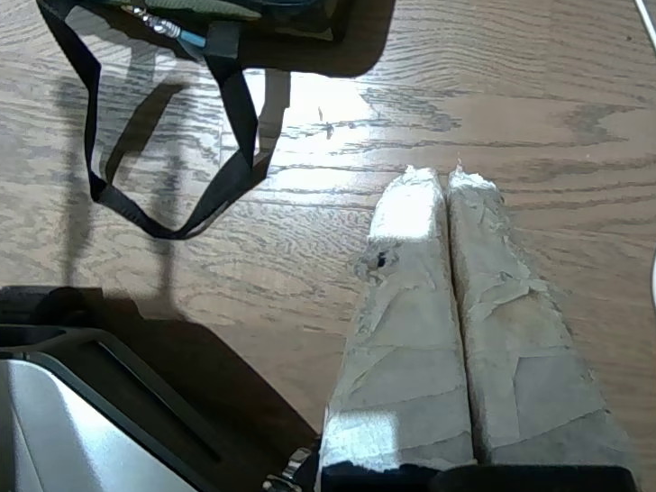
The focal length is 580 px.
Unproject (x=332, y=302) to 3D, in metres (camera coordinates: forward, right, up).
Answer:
(0.614, 0.006, -0.059)

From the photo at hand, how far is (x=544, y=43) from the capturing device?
0.568m

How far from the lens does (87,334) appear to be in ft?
1.422

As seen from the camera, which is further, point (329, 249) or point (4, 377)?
point (329, 249)

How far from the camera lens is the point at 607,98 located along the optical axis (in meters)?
0.567

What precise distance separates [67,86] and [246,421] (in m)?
0.394

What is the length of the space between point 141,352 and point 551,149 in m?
0.479

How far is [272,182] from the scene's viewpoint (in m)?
0.609

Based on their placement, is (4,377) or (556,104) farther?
(556,104)

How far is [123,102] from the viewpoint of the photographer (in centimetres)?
61.6

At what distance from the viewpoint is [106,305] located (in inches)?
25.18

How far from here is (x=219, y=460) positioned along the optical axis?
416 millimetres

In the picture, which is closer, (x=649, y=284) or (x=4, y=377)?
(x=4, y=377)

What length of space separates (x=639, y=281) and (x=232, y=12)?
47.6cm

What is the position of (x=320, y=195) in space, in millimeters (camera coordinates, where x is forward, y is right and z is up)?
(605, -6, 52)

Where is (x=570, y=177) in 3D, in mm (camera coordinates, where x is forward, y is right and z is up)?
(577, 253, 71)

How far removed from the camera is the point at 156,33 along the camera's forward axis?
0.605 metres

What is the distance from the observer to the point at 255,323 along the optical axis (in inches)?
24.59

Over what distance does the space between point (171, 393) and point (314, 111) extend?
1.000 ft

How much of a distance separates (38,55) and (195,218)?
232 mm

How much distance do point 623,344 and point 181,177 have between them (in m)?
0.496
